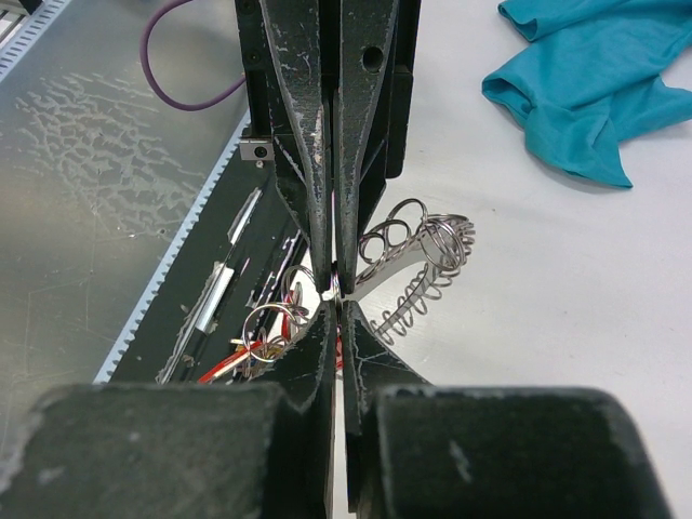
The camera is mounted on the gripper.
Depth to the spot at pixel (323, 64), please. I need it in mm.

148

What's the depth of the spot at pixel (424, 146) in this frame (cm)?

49.6

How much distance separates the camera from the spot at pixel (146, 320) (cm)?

42.4

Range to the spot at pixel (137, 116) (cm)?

52.5

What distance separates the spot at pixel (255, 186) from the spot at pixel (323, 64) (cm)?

34.4

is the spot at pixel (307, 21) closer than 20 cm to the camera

Yes

